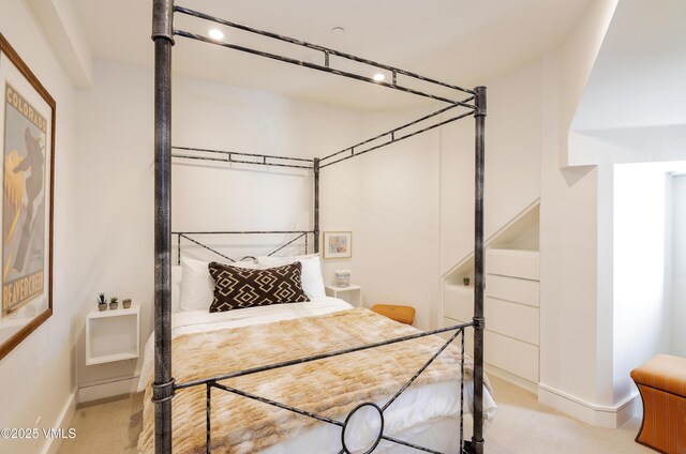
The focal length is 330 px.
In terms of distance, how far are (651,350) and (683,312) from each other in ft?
1.69

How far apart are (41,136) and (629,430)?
4.04 meters

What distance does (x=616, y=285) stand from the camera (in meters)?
2.32

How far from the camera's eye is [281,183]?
138 inches

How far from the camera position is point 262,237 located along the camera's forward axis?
3.38 metres

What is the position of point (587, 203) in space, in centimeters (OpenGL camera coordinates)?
(174, 16, -235)

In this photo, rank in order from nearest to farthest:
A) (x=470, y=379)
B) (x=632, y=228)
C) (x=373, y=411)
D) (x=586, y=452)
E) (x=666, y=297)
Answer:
1. (x=373, y=411)
2. (x=470, y=379)
3. (x=586, y=452)
4. (x=632, y=228)
5. (x=666, y=297)

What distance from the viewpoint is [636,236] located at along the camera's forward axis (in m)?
2.46

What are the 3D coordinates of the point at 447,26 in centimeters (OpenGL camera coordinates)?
(72, 138, -228)

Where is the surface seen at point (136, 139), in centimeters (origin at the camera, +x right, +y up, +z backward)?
(-175, 74, -281)

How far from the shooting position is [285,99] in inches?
138

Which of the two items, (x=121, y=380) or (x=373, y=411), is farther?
(x=121, y=380)

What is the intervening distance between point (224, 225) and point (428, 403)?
7.79ft

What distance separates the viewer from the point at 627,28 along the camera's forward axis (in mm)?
1814

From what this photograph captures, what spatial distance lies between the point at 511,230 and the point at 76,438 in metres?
3.67

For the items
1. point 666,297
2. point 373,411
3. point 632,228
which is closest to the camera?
point 373,411

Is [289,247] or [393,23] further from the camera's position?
[289,247]

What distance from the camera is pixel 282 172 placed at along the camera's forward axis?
3500mm

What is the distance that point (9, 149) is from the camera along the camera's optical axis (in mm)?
1389

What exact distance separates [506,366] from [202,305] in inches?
105

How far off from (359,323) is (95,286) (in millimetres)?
2126

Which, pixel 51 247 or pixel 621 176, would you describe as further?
pixel 621 176

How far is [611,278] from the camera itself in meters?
2.30
